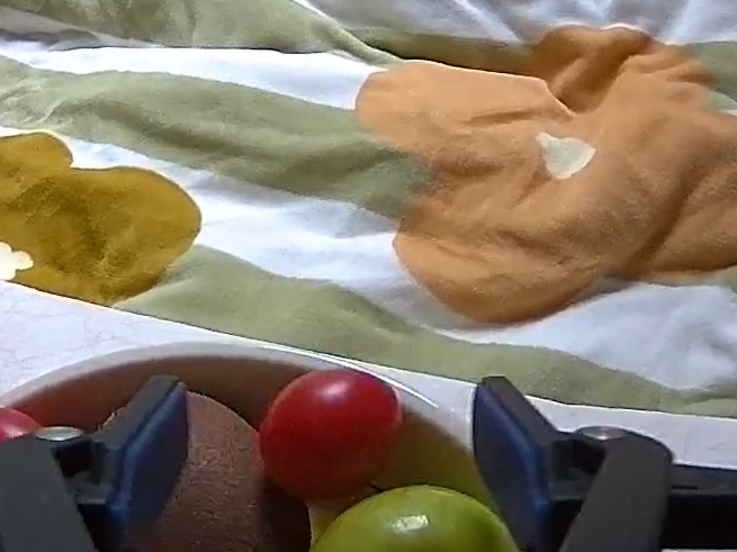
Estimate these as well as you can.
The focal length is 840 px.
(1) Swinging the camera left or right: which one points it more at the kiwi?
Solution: left
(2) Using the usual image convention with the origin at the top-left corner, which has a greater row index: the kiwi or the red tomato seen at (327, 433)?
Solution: the kiwi
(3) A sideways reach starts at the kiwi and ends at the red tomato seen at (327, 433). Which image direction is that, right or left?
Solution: right
